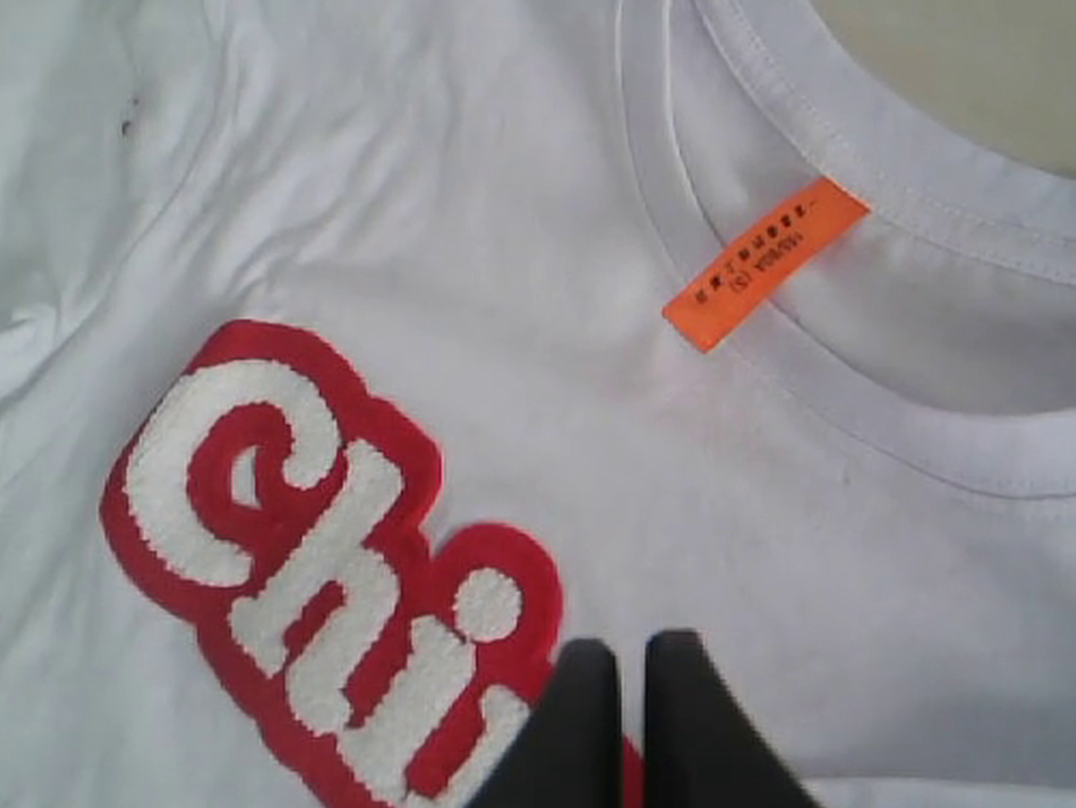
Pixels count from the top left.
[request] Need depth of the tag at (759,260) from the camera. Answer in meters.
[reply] around 0.236 meters
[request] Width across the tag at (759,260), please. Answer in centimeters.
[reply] around 1.5 centimeters
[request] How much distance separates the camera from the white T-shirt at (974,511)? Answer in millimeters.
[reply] around 221 millimeters
